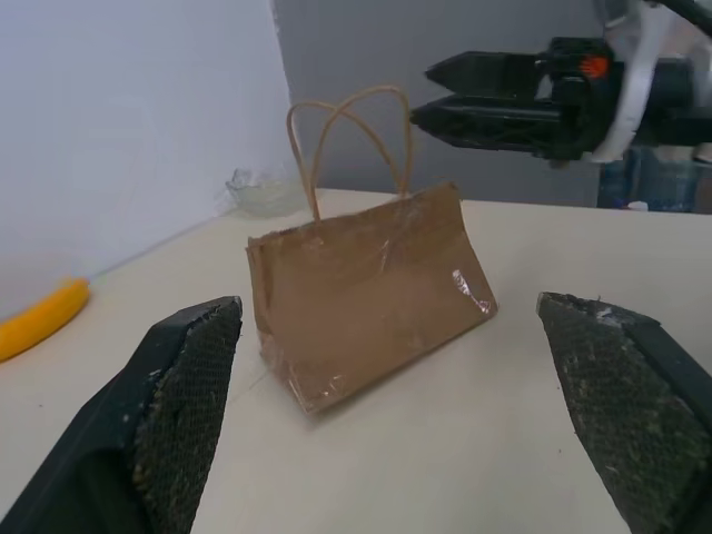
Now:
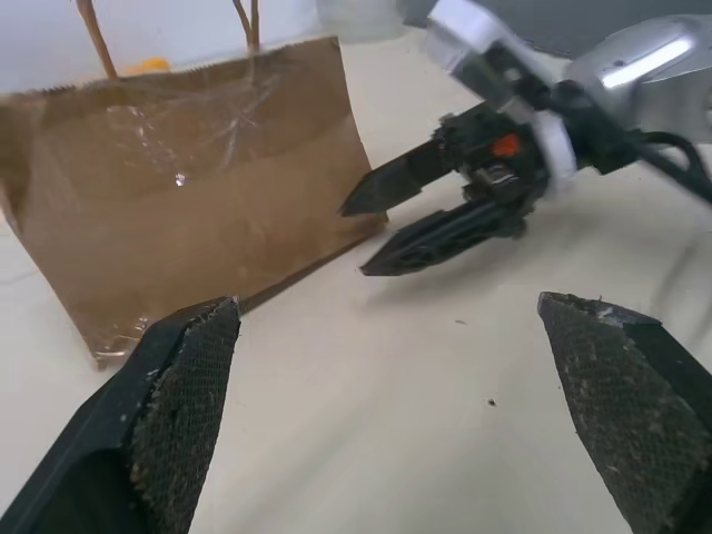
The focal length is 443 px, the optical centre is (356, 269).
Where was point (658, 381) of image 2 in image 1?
on the gripper
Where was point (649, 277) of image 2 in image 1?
hidden
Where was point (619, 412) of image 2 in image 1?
on the gripper
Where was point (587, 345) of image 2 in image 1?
on the gripper
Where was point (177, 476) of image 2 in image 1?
on the gripper
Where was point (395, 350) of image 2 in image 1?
out of view
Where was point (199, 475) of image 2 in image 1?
on the gripper
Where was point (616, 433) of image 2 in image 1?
on the gripper
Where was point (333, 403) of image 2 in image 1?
out of view
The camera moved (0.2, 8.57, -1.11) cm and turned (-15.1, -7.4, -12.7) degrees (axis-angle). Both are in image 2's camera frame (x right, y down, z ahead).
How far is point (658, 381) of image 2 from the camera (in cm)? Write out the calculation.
Match in image 1: it moves with the camera, so can't triangulate
Depth by eye ~ 6.4 cm
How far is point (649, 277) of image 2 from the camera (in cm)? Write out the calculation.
Match in image 1: hidden, so can't triangulate
Depth by eye ~ 26.0 cm
